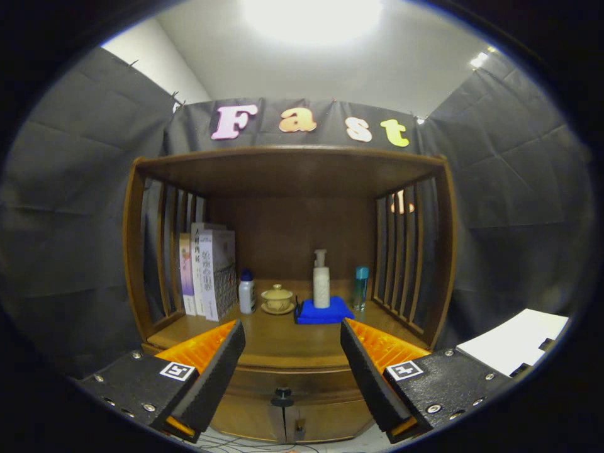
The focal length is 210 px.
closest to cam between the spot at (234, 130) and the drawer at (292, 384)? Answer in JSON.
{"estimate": "drawer at (292, 384)"}

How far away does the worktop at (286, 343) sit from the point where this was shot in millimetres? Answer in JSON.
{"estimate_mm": 342}

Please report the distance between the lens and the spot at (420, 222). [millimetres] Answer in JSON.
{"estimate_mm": 361}

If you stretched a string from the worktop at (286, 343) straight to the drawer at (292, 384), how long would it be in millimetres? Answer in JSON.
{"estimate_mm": 108}

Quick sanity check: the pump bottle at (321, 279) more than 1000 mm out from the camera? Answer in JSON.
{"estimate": false}

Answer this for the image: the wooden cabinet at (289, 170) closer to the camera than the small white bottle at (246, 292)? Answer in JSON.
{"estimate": true}

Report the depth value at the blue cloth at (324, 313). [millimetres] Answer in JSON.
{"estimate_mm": 456}

